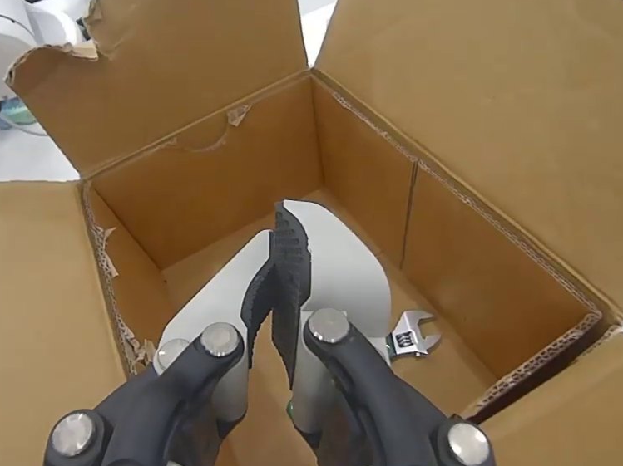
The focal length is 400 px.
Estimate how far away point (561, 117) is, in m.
0.196
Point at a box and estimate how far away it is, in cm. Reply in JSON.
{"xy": [496, 85], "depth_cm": 22.0}
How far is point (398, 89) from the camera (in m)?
0.275
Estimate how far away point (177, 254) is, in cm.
45.2
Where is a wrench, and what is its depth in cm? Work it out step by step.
Pixel: (411, 336)
Edge pixels: (407, 310), (415, 355)
Size in pixels = sqrt((415 - 407)**2 + (355 - 310)**2) = 46 px
Real size ~ 4.1 cm
Depth = focal length * real size / size in pixels = 400 * 4.1 / 46 = 35.7 cm
